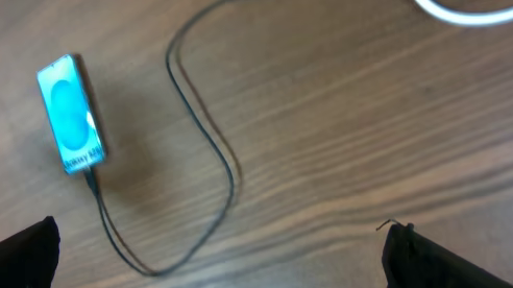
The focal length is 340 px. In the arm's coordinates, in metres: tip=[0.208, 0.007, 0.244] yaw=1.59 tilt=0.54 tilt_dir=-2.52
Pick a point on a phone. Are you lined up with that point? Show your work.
Phone: pixel (73, 122)
Where the gripper would land: (306, 153)
Error right in the picture ≈ -0.290 m
Error up in the picture ≈ 0.029 m
Picture right, in the arm's axes = (cos(yaw), sin(yaw)) = (cos(1.59), sin(1.59)) = (-0.019, 1.000)
Picture up, in the arm's axes = (-sin(yaw), cos(yaw)) = (-1.000, -0.019)
Move = error right × picture right + error up × picture up = -0.290 × (-0.019, 1.000) + 0.029 × (-1.000, -0.019) = (-0.023, -0.291) m
Target = tip + move = (0.208, 0.007) + (-0.023, -0.291) = (0.185, -0.284) m
Length of the move = √((-0.023)² + (-0.291)²) = 0.292 m
Lined up (within 0.02 m)? 0.292 ≥ 0.02, so no
